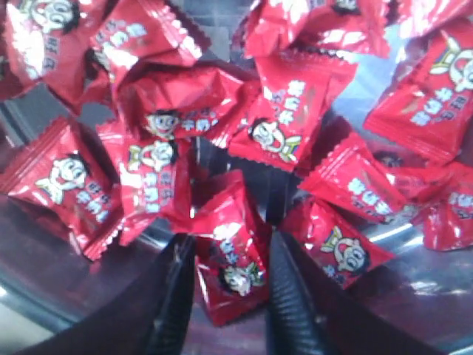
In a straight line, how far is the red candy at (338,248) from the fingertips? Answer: 35 mm
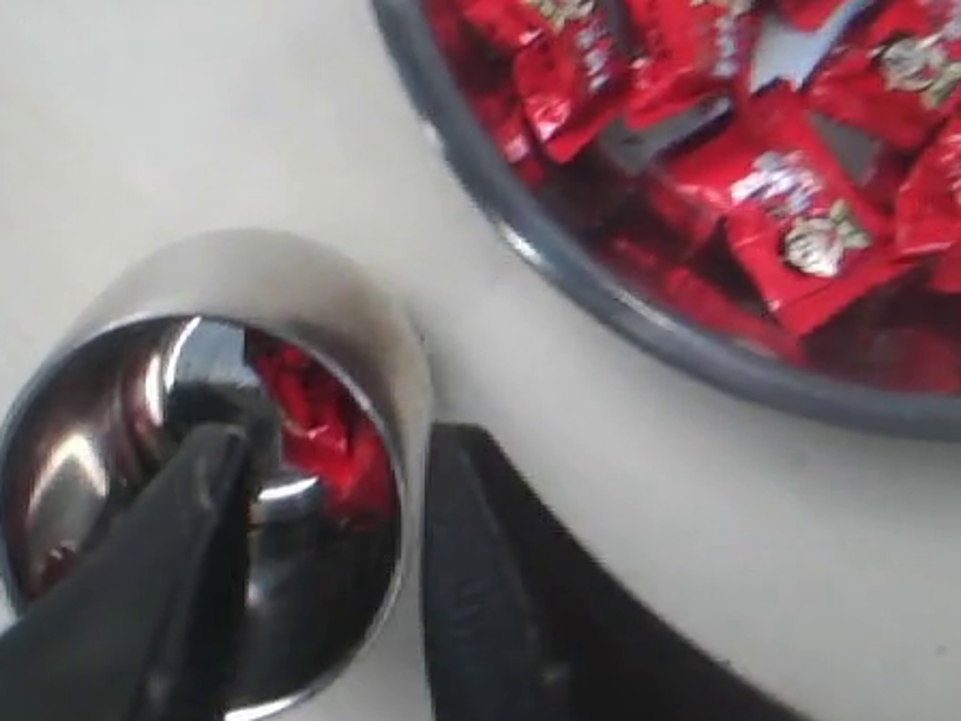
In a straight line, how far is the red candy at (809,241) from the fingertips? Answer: 131 mm
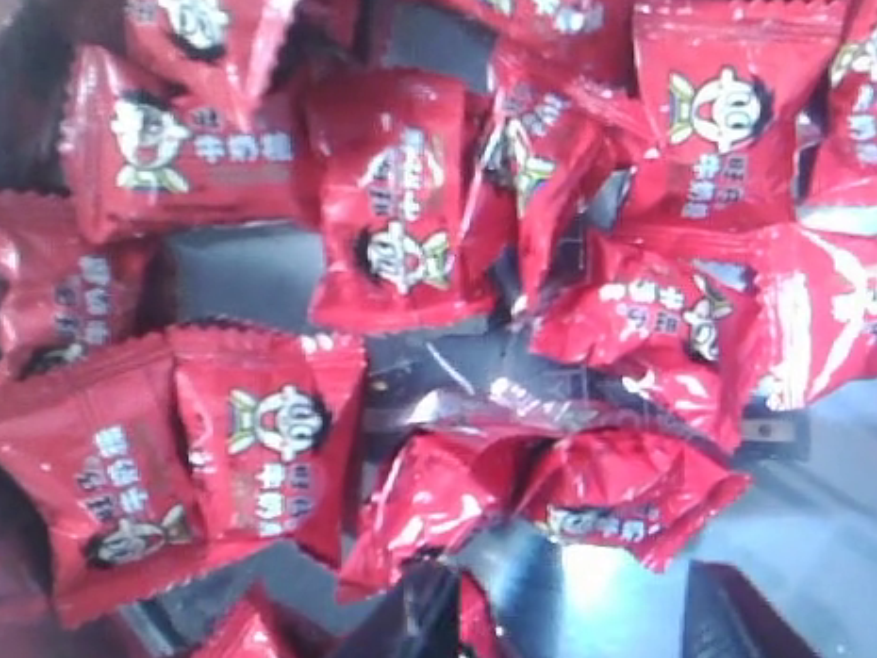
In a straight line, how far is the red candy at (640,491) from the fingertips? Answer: 38 mm
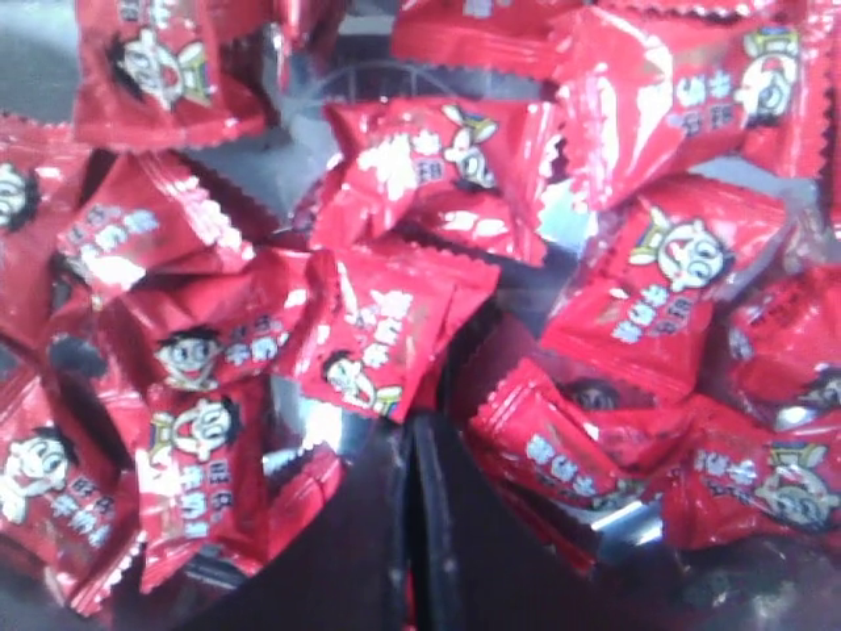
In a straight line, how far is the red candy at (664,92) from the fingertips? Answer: 75 mm
